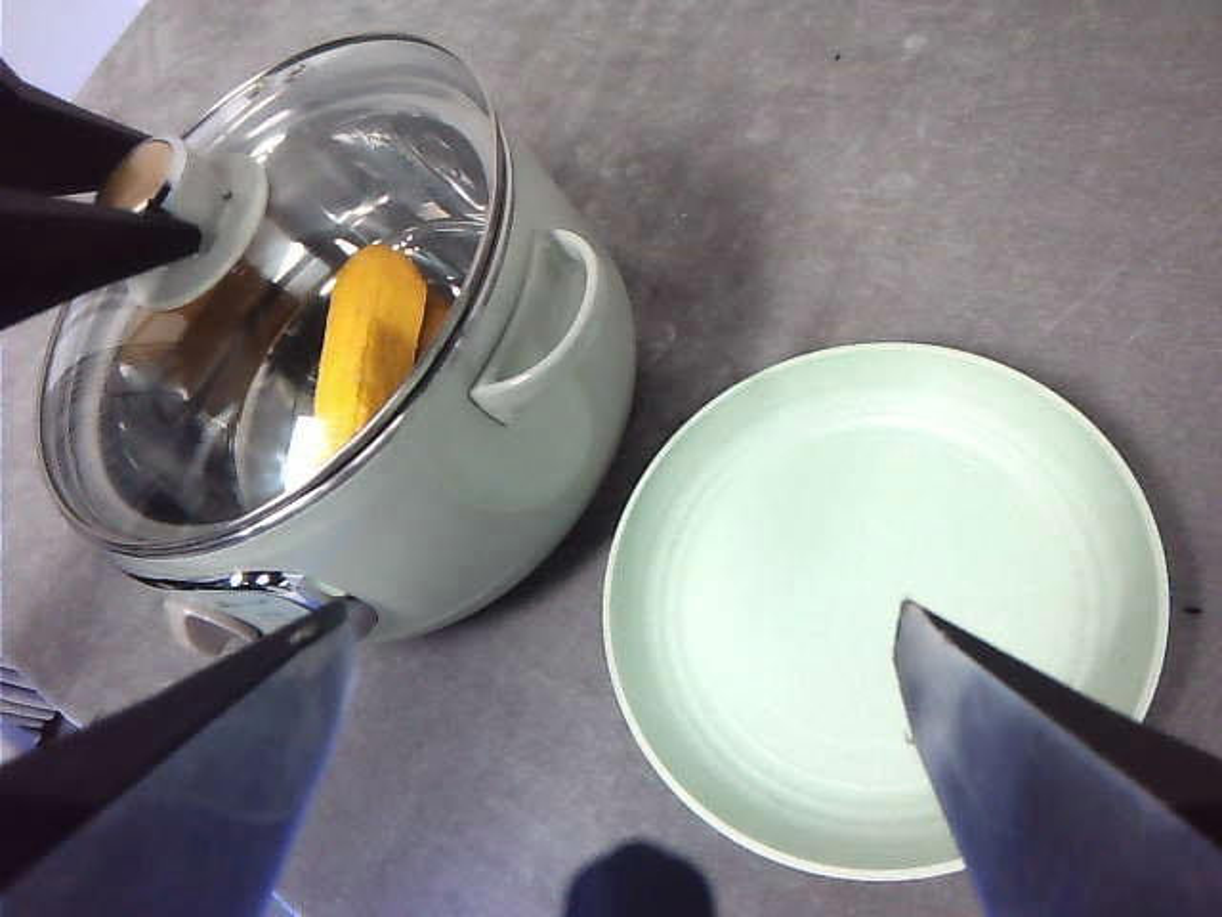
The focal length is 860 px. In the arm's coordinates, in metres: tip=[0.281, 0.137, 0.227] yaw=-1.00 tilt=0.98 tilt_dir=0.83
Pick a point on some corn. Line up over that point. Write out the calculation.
Corn: at (373, 335)
Where the gripper would land: (835, 831)
Gap right in the picture ≈ -0.173 m
Gap up in the picture ≈ 0.208 m
Picture right, in the arm's axes = (cos(yaw), sin(yaw)) = (cos(-1.00), sin(-1.00)) = (0.540, -0.841)
Picture up, in the arm's axes = (-sin(yaw), cos(yaw)) = (0.841, 0.540)
Move = gap right × picture right + gap up × picture up = -0.173 × (0.540, -0.841) + 0.208 × (0.841, 0.540) = (0.082, 0.258) m
New position = tip + move = (0.281, 0.137) + (0.082, 0.258) = (0.363, 0.395) m
Distance to move = √(0.082² + 0.258²) = 0.271 m
Lined up before moving (within 0.02 m)? 0.271 ≥ 0.02, so no
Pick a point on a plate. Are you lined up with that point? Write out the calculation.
Plate: at (764, 595)
Where the gripper would land: (835, 831)
Gap right in the picture ≈ -0.018 m
Gap up in the picture ≈ 0.090 m
Picture right, in the arm's axes = (cos(yaw), sin(yaw)) = (cos(-1.00), sin(-1.00)) = (0.540, -0.841)
Picture up, in the arm's axes = (-sin(yaw), cos(yaw)) = (0.841, 0.540)
Move = gap right × picture right + gap up × picture up = -0.018 × (0.540, -0.841) + 0.090 × (0.841, 0.540) = (0.066, 0.064) m
New position = tip + move = (0.281, 0.137) + (0.066, 0.064) = (0.347, 0.201) m
Distance to move = √(0.066² + 0.064²) = 0.092 m
Lined up (within 0.02 m)? 0.092 ≥ 0.02, so no
